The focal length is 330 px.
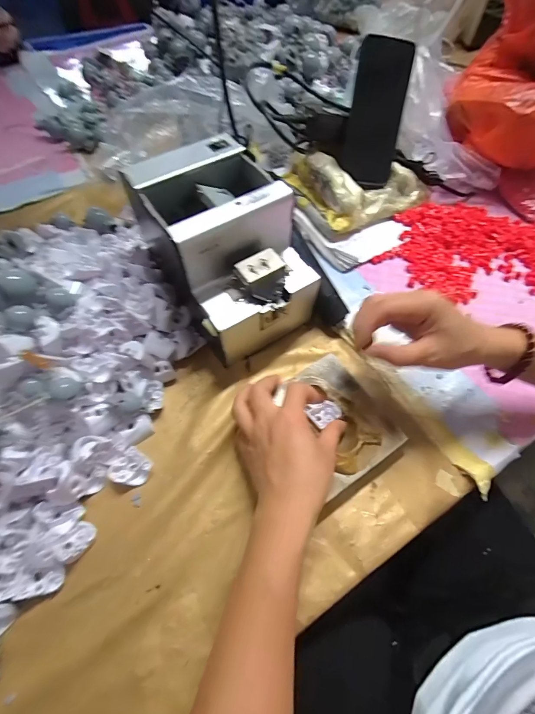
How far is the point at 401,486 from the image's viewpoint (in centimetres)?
31.9

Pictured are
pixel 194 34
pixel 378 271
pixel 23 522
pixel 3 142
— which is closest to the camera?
pixel 23 522

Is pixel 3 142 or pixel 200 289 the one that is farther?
pixel 3 142

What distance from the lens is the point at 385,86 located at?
498mm

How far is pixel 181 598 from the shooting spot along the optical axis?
275mm

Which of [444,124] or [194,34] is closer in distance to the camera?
[444,124]

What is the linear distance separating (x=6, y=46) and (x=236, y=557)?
131.9cm

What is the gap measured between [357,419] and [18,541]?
306 mm

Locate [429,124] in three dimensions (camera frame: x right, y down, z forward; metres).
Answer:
(0.231, -0.330, 0.473)

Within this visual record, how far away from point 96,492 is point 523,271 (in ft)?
1.934

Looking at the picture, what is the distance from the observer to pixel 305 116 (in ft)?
1.571

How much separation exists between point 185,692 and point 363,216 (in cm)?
54.3

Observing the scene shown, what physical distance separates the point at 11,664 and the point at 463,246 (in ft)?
2.153

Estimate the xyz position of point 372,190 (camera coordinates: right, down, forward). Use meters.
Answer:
(0.156, -0.248, 0.495)

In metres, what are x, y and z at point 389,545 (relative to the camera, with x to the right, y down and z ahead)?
(0.109, 0.167, 0.296)

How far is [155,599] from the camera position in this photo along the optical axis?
0.273 meters

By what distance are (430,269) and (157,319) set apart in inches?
14.21

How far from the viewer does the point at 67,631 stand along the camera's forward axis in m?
0.266

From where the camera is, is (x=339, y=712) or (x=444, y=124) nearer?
(x=339, y=712)

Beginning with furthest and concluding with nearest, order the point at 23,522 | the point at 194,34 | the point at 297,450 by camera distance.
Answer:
the point at 194,34 → the point at 23,522 → the point at 297,450

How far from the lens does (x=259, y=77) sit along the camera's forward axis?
1.519 ft

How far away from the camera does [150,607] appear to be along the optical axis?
270mm

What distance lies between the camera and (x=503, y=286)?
445 mm
